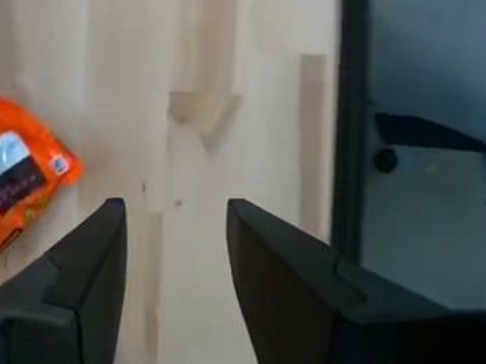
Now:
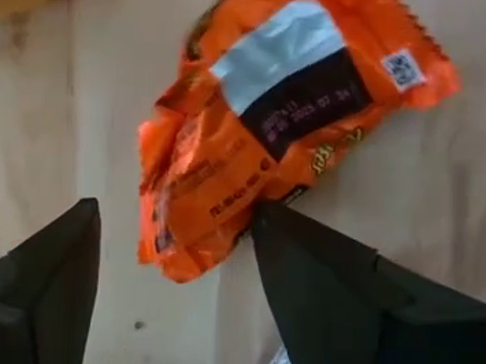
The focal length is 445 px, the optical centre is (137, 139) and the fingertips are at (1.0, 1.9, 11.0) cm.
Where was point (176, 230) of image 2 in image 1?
out of view
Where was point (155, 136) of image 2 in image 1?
out of view
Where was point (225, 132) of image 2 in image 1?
out of view
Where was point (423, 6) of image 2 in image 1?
[73, 132]
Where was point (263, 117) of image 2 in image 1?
out of view
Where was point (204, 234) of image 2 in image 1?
out of view
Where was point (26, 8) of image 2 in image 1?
out of view
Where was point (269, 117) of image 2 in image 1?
out of view
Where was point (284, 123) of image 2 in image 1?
[5, 196]
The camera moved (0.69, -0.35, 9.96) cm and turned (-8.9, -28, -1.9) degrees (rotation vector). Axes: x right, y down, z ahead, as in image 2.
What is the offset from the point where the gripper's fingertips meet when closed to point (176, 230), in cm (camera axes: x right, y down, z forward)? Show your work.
Same point in image 1: out of view, so can't triangulate
Estimated depth ~ 10.5 cm
Right of the camera = (x - centre x) * depth / focal length = (176 - 137) * 10.5 / 445 = 0.9 cm
Down from the camera = (y - centre y) * depth / focal length = (230 - 139) * 10.5 / 445 = 2.1 cm
Offset = (right, down, depth) - fingertips = (0.9, 2.1, 10.5) - (1.0, 1.9, 11.0) = (-0.1, 0.2, -0.5) cm
Between the fingers? yes
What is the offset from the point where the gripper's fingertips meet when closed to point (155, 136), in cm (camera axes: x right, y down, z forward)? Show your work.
Same point in image 1: out of view, so can't triangulate
Estimated depth ~ 10.8 cm
Right of the camera = (x - centre x) * depth / focal length = (155 - 137) * 10.8 / 445 = 0.4 cm
Down from the camera = (y - centre y) * depth / focal length = (136 - 139) * 10.8 / 445 = -0.1 cm
Offset = (right, down, depth) - fingertips = (0.4, -0.1, 10.8) - (1.0, 1.9, 11.0) = (-0.6, -2.0, -0.2) cm
Between the fingers? no
